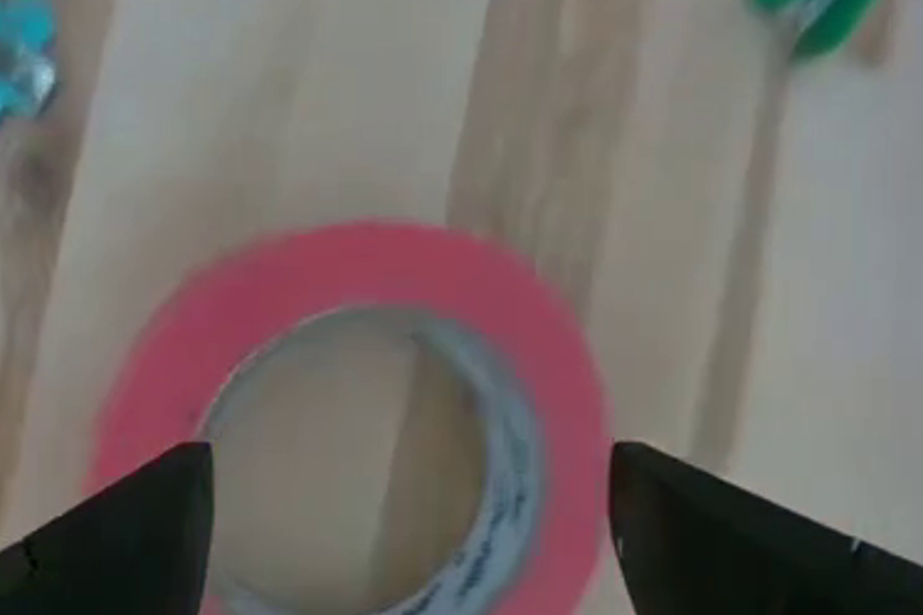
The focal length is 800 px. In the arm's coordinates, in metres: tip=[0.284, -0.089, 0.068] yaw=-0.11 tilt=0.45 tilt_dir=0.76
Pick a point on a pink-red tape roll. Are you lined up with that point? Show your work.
Pink-red tape roll: at (351, 490)
Spot straight below the gripper: (283, 413)
Offset right in the image ≈ 0.017 m
Offset up in the image ≈ -0.019 m
Image right, in the arm's axes = (cos(yaw), sin(yaw)) = (cos(-0.11), sin(-0.11)) = (0.994, -0.110)
Image up, in the arm's axes = (-sin(yaw), cos(yaw)) = (0.110, 0.994)
Move = offset right × image right + offset up × image up = 0.017 × (0.994, -0.110) + (-0.019) × (0.110, 0.994) = (0.015, -0.021) m
Goal = tip + move = (0.284, -0.089) + (0.015, -0.021) = (0.299, -0.110) m
Distance to move = √(0.015² + (-0.021)²) = 0.026 m
Lined up (within 0.02 m)? 0.026 ≥ 0.02, so no
